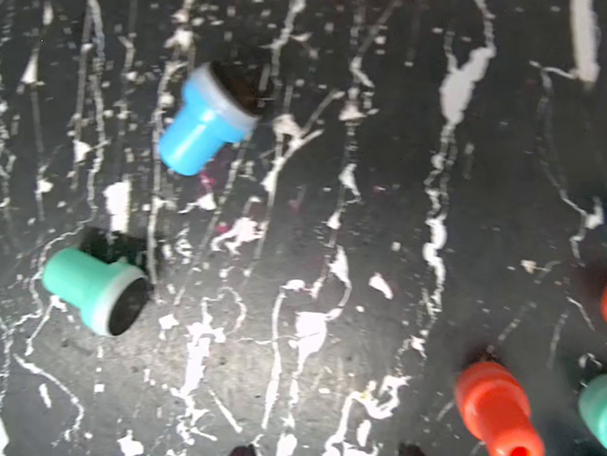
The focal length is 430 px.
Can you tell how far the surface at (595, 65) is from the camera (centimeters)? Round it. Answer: Roughly 15 centimeters.
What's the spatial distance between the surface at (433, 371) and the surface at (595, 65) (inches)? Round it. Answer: Best guess: 5 inches.
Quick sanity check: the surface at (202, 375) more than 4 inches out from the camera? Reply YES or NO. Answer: YES.
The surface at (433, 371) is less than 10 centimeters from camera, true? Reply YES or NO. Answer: NO.
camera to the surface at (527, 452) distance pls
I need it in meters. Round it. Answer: The depth is 0.15 meters.
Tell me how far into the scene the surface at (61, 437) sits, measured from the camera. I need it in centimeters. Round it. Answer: It's 21 centimeters away.
